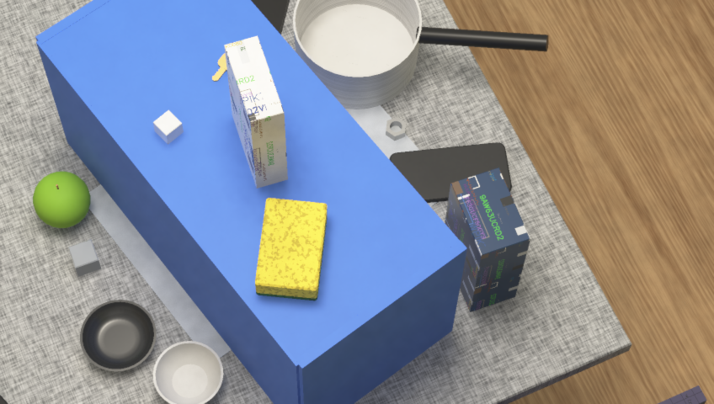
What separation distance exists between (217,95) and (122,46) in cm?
13.2

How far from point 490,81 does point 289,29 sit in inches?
40.43

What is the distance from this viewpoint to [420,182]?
2275mm

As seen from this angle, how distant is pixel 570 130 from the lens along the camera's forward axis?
3.303m

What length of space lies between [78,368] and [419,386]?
0.429m

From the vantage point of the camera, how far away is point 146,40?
6.765 feet

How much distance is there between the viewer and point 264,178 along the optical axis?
6.445 ft

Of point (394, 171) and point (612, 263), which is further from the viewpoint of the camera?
point (612, 263)

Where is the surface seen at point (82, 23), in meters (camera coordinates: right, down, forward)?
(-0.328, -0.213, 2.071)

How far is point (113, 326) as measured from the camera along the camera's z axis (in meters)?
2.193

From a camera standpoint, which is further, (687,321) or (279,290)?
(687,321)

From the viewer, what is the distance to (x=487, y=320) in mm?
2207

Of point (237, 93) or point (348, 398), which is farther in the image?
point (348, 398)

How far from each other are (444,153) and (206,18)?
39.9 cm

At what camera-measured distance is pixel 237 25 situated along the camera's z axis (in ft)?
6.799

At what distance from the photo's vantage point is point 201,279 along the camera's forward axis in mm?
2065

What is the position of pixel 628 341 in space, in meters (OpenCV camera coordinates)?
(0.345, 0.177, 2.198)

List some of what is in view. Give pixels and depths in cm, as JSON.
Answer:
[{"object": "sponge", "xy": [291, 249], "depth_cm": 191.6}, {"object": "box", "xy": [257, 111], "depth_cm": 183.6}]
